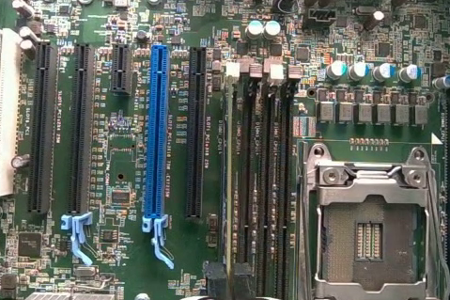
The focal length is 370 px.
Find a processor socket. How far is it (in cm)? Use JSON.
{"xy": [371, 231], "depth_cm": 20.0}
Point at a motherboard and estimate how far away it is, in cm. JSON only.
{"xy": [127, 277], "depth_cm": 19.8}
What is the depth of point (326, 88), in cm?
20.5
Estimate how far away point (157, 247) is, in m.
0.185
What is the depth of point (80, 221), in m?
0.187
